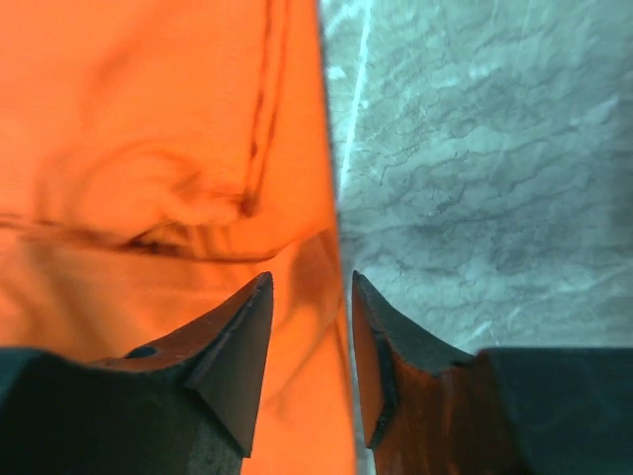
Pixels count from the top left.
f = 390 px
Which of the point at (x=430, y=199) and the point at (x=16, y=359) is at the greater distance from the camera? point at (x=430, y=199)
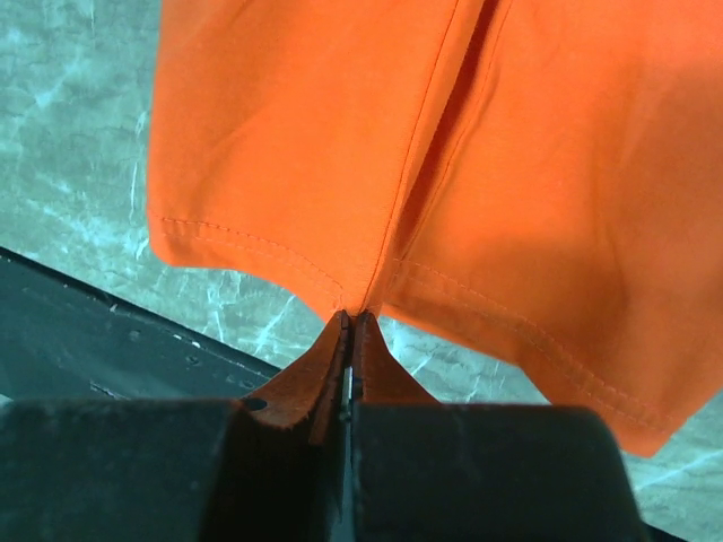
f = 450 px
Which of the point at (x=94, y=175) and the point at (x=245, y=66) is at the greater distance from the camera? point at (x=94, y=175)
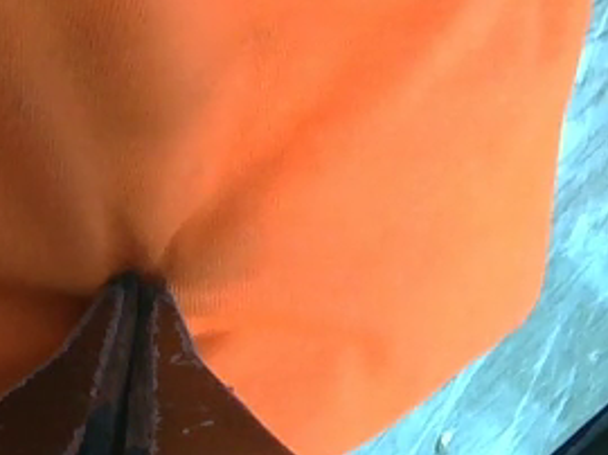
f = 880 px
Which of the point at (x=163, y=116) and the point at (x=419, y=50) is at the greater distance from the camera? point at (x=419, y=50)
